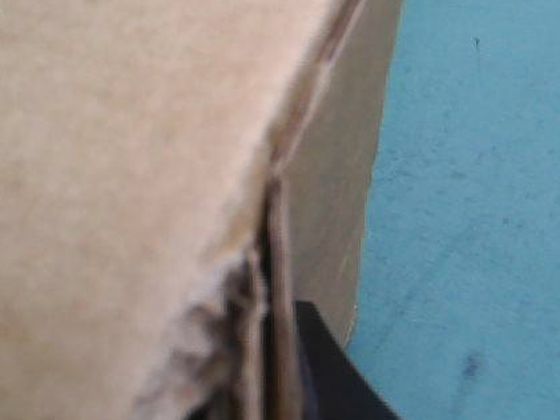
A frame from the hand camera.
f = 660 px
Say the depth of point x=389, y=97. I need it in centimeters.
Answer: 28.7 centimeters.
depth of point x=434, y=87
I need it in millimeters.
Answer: 288 millimeters.
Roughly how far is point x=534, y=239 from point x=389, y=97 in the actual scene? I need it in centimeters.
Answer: 8.3 centimeters.
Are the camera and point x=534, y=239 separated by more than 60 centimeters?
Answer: No.
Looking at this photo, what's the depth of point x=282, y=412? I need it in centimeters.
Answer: 7.9 centimeters.
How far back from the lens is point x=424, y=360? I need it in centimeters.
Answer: 24.2 centimeters.
